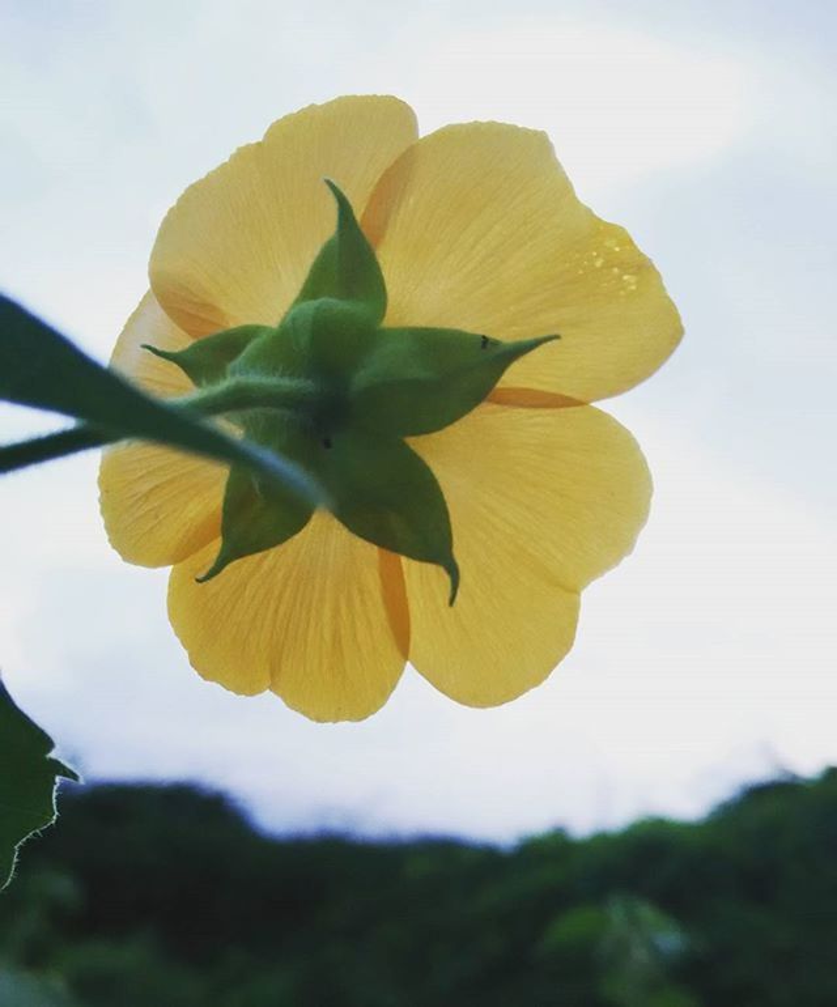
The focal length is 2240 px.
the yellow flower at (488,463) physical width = 46 mm
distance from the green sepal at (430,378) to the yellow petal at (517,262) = 15 mm
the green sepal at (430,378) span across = 7 mm
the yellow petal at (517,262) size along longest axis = 25 mm
